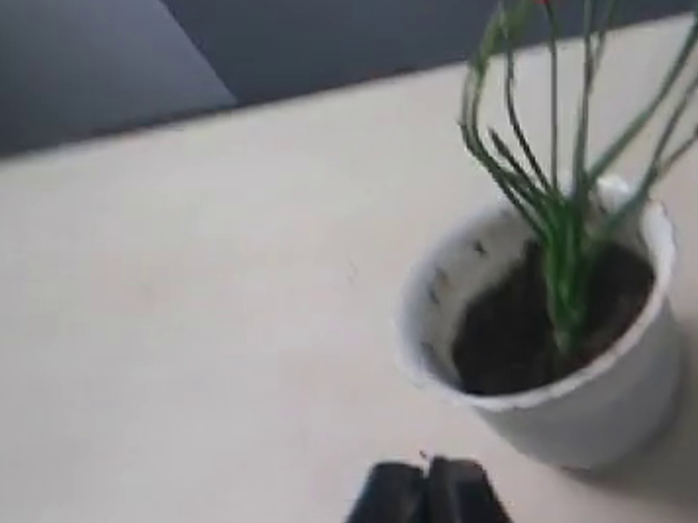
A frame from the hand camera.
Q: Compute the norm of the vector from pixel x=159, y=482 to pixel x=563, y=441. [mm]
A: 278mm or so.
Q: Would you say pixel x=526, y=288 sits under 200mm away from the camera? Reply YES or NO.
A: NO.
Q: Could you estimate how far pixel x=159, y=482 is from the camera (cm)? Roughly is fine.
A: It's 57cm away.
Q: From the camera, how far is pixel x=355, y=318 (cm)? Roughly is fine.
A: Roughly 58cm.
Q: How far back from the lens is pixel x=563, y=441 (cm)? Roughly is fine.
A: That's 38cm.
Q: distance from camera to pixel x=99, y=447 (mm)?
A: 623mm.
